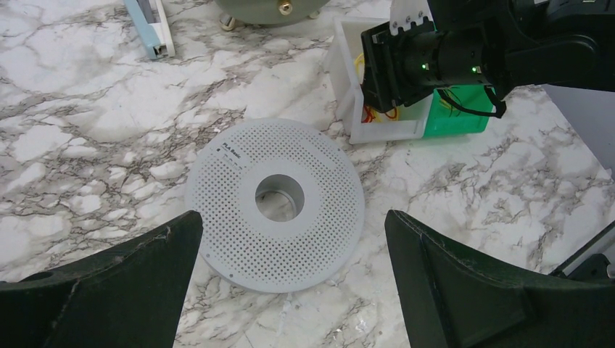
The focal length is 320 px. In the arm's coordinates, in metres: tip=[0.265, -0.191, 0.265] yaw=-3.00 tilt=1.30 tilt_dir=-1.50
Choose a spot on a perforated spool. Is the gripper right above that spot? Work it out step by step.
Perforated spool: at (272, 257)
Where the gripper would land: (256, 269)
Offset right in the picture ≈ 0.016 m
Offset up in the picture ≈ 0.012 m
Picture right, in the arm's axes = (cos(yaw), sin(yaw)) = (cos(-3.00), sin(-3.00)) = (-0.990, -0.141)
Picture up, in the arm's axes = (-sin(yaw), cos(yaw)) = (0.141, -0.990)
Move = offset right × picture right + offset up × picture up = 0.016 × (-0.990, -0.141) + 0.012 × (0.141, -0.990) = (-0.014, -0.014) m
Goal = tip + move = (0.265, -0.191) + (-0.014, -0.014) = (0.251, -0.205) m
Distance to move = √((-0.014)² + (-0.014)²) = 0.01980 m
Lined up (within 0.02 m)? 0.01980 < 0.02, so yes
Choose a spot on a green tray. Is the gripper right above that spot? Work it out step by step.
Green tray: at (449, 122)
Where the gripper would land: (256, 269)
Offset right in the picture ≈ 0.282 m
Offset up in the picture ≈ 0.228 m
Picture right, in the arm's axes = (cos(yaw), sin(yaw)) = (cos(-3.00), sin(-3.00)) = (-0.990, -0.141)
Picture up, in the arm's axes = (-sin(yaw), cos(yaw)) = (0.141, -0.990)
Move = offset right × picture right + offset up × picture up = 0.282 × (-0.990, -0.141) + 0.228 × (0.141, -0.990) = (-0.247, -0.265) m
Goal = tip + move = (0.265, -0.191) + (-0.247, -0.265) = (0.018, -0.456) m
Distance to move = √((-0.247)² + (-0.265)²) = 0.362 m
Lined up (within 0.02 m)? 0.362 ≥ 0.02, so no
